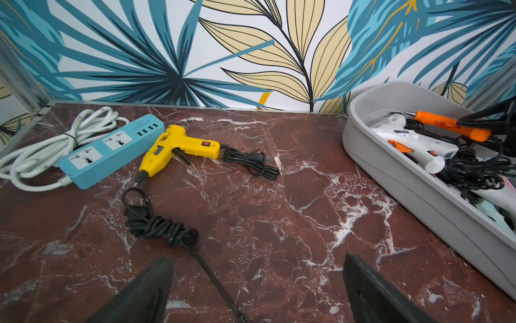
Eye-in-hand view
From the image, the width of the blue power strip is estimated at 59 mm.
